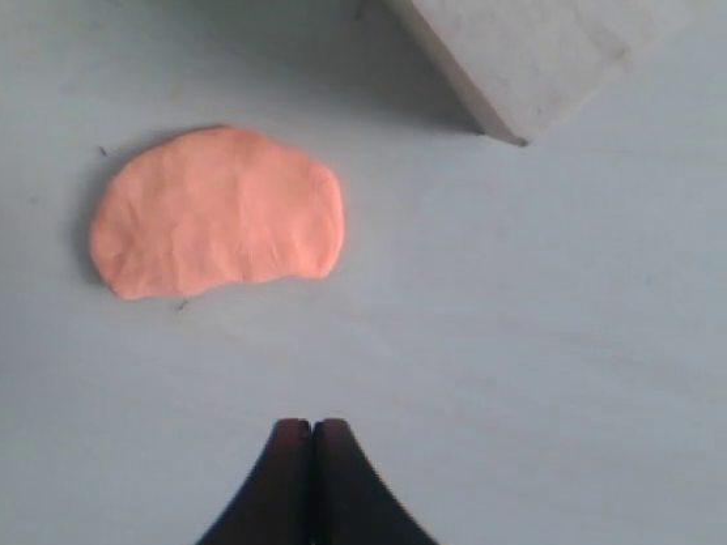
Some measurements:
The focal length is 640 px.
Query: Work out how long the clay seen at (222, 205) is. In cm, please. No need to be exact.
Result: 8
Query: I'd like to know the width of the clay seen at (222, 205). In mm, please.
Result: 44
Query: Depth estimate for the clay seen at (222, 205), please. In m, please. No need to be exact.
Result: 0.18
